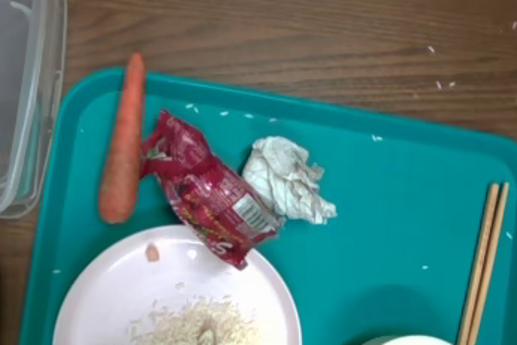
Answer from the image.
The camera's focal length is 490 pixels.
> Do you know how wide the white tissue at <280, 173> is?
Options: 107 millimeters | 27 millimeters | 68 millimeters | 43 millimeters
43 millimeters
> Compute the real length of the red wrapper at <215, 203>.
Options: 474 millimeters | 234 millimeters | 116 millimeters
116 millimeters
